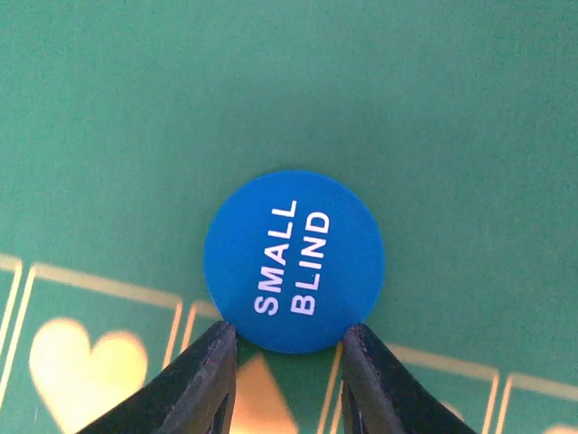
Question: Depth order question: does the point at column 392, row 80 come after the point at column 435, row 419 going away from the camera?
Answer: Yes.

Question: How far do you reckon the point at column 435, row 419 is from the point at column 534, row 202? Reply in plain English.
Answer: My estimate is 7.6cm.

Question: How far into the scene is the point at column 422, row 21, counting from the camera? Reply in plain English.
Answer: Somewhere near 10.0cm.

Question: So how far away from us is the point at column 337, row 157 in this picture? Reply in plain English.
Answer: 9.8cm or so.

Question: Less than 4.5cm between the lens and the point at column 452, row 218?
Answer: No.

